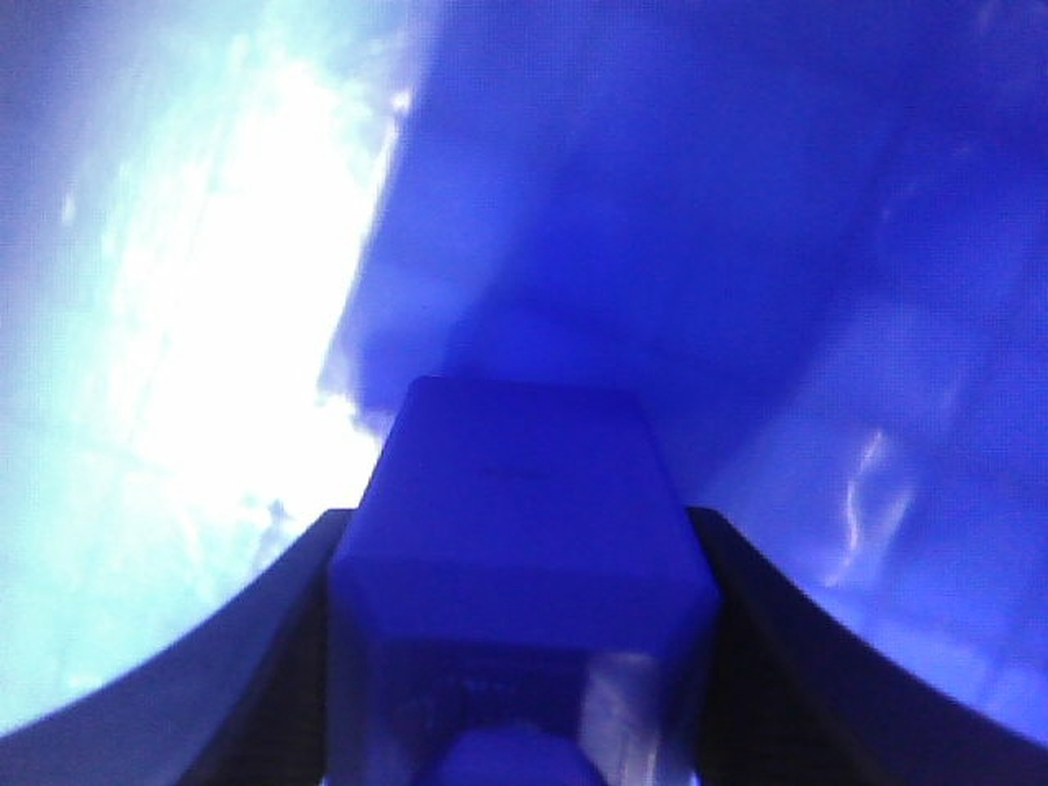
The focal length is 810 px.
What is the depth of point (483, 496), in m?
0.097
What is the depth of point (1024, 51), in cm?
16.6
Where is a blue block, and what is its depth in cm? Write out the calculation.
Location: (521, 582)
Edge pixels: (329, 582), (713, 582)
Span in the image = 713 − 329 = 384 px
True span ≈ 4.1 cm
Depth = focal length × true span ÷ span in the image = 810 × 4.1 ÷ 384 = 8.6 cm
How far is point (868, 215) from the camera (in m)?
0.173
